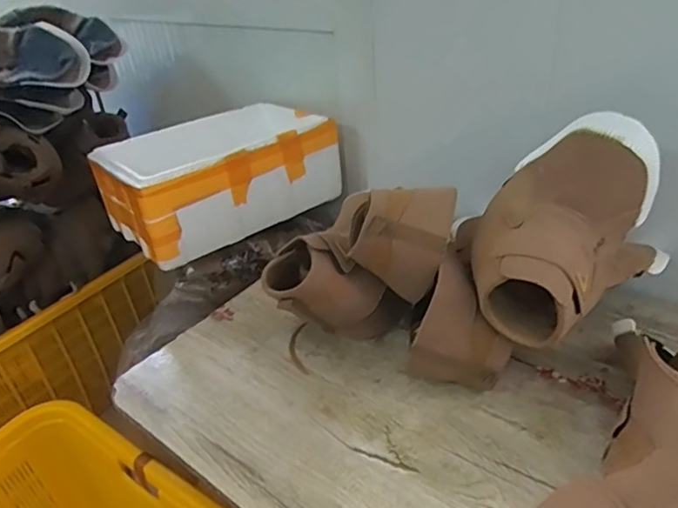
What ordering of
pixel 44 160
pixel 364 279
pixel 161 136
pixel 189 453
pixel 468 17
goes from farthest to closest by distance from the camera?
pixel 161 136 → pixel 44 160 → pixel 468 17 → pixel 364 279 → pixel 189 453

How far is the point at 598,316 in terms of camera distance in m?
0.778

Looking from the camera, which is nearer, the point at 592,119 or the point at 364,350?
the point at 592,119

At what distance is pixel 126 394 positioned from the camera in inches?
28.61

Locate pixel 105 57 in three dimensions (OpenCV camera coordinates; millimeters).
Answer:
(-511, -431, 1161)

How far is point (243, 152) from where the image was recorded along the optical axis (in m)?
0.923

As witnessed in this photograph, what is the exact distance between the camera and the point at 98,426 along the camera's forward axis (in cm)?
99.3

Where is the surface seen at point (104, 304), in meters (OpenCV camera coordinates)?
(-0.600, 0.130, 1.351)

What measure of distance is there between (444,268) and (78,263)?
989mm

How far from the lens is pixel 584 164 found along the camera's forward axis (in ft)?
2.037

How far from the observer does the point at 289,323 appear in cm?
83.0

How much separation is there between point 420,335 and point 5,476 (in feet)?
2.544

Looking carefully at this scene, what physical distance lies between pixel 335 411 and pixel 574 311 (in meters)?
0.314

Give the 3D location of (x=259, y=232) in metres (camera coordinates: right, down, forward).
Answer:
(-0.154, -0.041, 1.028)

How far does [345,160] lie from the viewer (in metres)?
1.096

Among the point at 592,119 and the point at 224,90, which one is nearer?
the point at 592,119

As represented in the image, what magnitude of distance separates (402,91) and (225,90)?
2.159 ft

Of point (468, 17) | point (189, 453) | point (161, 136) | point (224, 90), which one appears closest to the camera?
point (189, 453)

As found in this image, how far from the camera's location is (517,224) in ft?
2.049

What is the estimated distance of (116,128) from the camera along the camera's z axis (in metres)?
1.226

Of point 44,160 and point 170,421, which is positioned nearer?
point 170,421

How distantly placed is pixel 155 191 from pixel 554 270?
1.993 feet

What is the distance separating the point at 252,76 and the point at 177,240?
2.194ft
